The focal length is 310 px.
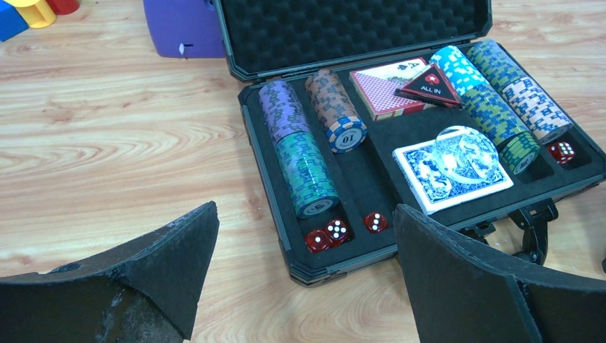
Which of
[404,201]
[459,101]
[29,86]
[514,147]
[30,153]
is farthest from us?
[29,86]

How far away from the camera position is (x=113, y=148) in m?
0.34

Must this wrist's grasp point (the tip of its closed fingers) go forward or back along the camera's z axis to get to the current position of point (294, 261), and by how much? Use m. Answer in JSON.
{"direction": "forward", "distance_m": 0.090}

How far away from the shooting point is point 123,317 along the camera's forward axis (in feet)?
0.24

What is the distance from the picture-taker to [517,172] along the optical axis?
300 millimetres

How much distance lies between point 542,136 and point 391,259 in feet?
0.65

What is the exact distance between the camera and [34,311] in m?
0.05

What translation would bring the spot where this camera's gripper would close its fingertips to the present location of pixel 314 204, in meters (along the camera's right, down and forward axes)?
(0.007, 0.007, 0.106)

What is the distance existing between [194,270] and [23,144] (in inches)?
13.88

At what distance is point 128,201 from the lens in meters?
0.31

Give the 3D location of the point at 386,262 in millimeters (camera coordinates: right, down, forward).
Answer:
(74, 83, 292)

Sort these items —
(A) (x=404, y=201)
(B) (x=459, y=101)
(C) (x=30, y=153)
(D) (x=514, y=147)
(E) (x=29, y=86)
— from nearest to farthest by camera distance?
(A) (x=404, y=201), (D) (x=514, y=147), (B) (x=459, y=101), (C) (x=30, y=153), (E) (x=29, y=86)

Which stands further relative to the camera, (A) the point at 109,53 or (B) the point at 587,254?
(A) the point at 109,53

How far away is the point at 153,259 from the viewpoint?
3.37 inches

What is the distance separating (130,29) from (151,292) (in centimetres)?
47.7

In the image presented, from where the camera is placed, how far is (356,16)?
363mm

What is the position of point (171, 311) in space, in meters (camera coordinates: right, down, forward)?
(-0.044, 0.044, 0.098)

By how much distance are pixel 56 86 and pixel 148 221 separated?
0.772 ft

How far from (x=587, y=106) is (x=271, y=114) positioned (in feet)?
1.41

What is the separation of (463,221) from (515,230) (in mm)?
102

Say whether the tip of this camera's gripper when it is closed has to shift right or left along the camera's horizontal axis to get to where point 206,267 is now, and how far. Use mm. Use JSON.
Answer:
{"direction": "left", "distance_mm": 43}

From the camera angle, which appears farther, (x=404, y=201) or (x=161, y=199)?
(x=161, y=199)

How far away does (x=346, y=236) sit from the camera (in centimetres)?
25.4

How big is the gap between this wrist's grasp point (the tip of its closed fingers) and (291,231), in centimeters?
10.5

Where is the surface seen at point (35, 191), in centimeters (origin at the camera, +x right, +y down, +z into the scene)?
(-27.6, 1.8, 30.8)

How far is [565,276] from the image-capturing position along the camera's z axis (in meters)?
0.07

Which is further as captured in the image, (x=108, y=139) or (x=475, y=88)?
(x=108, y=139)
